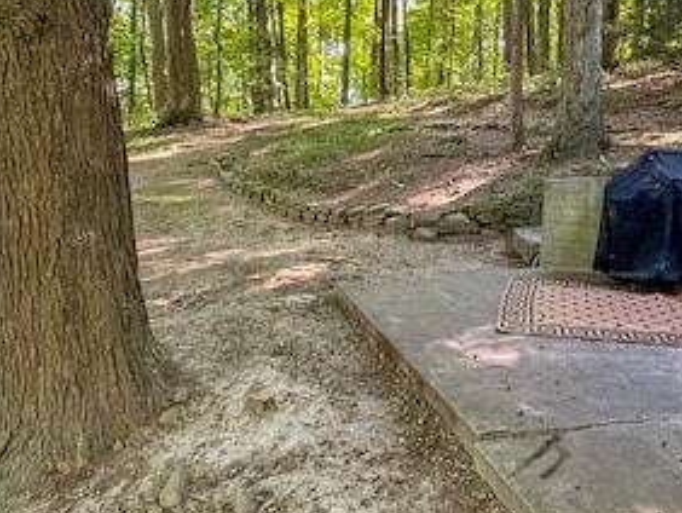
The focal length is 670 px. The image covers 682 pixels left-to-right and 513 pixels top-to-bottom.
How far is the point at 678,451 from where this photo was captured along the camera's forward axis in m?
2.26

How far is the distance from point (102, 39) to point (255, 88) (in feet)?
49.5

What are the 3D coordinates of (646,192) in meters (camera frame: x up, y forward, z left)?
(0.43, 4.19, -2.07)

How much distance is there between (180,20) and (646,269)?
9.51 m

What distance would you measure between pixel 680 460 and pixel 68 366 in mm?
2350

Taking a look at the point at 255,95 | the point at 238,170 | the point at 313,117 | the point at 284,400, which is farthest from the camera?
the point at 255,95

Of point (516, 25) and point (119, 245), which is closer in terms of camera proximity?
point (119, 245)

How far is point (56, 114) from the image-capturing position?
2629 mm

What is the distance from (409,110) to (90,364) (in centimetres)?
836

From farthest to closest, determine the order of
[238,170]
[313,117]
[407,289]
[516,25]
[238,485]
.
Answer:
[313,117] > [238,170] > [516,25] > [407,289] > [238,485]

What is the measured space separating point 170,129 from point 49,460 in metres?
9.97

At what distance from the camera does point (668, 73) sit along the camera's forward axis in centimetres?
978

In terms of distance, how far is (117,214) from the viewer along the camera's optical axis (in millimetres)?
2893

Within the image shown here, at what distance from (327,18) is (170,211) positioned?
42.1ft

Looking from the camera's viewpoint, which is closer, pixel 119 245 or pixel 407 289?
pixel 119 245

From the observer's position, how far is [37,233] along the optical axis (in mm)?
2781

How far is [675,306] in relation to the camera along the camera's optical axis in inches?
155

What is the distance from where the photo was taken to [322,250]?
18.6ft

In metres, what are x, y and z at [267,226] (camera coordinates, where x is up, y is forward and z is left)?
(0.33, 6.63, 0.65)

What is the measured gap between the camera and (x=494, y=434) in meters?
2.48

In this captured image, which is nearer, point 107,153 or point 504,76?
point 107,153

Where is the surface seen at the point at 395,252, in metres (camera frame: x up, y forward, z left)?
(0.05, 5.52, -0.48)

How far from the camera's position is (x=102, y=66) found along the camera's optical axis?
2.69 meters
